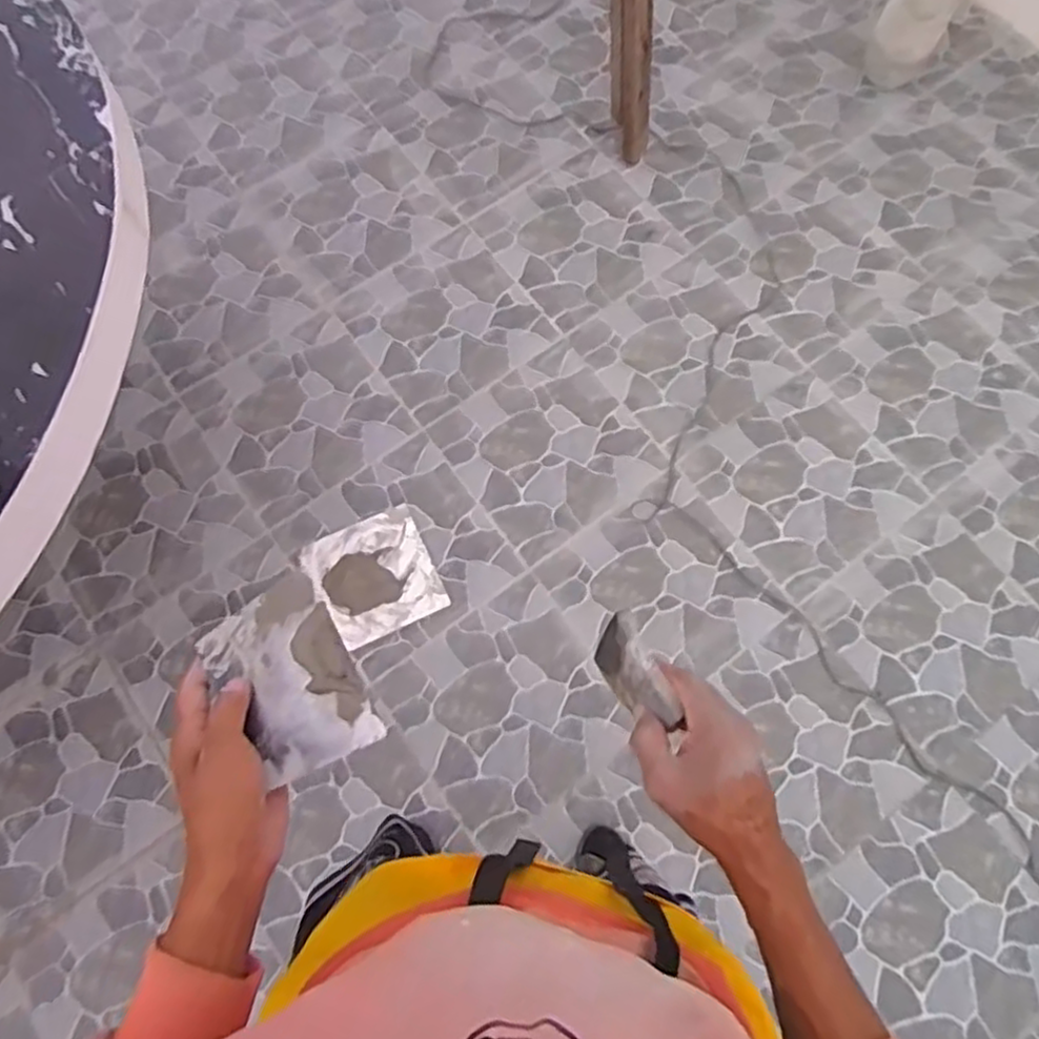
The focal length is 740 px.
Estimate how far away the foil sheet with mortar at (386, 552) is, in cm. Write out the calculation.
Endpoints: (316, 597), (426, 546)
Physical span ≈ 24.2 cm
Apparent span = sqrt((426 - 316)^2 + (597 - 546)^2) = 121 px
Distance from the camera = focal length * physical span / apparent span = 740 * 24.2 / 121 = 148.0 cm
